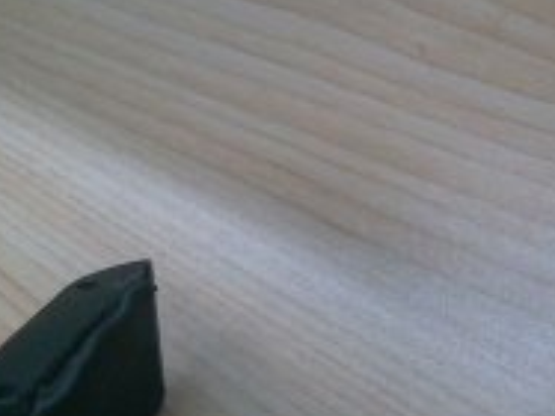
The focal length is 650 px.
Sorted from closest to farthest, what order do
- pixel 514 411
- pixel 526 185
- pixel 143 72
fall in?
pixel 514 411, pixel 526 185, pixel 143 72

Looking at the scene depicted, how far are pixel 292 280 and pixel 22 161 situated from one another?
0.058 meters

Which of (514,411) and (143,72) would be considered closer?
(514,411)

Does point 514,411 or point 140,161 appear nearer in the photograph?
point 514,411

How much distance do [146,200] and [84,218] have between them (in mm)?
11

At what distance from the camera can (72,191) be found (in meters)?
0.126

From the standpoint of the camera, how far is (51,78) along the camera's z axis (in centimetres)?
14.1

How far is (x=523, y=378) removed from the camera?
0.321ft

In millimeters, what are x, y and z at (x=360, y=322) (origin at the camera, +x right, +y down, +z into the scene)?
(14, 19, 106)

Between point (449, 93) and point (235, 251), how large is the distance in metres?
0.055

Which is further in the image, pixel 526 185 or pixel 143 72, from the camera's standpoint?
pixel 143 72

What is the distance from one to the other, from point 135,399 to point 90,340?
0.045ft

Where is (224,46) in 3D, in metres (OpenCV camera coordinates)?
(-0.011, -0.034, 0.143)

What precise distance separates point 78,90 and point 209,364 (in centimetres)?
6.7

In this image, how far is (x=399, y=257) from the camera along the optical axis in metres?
0.112

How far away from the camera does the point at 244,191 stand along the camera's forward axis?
0.400 feet

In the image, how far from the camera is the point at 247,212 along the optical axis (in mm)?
119

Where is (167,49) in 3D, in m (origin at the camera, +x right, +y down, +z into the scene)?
(-0.023, -0.034, 0.144)

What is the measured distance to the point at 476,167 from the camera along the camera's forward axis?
12.0 cm

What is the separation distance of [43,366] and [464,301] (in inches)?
2.72

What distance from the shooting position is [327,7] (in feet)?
0.481

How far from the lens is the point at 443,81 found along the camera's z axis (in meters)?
0.132

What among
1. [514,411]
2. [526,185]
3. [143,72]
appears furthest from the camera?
[143,72]
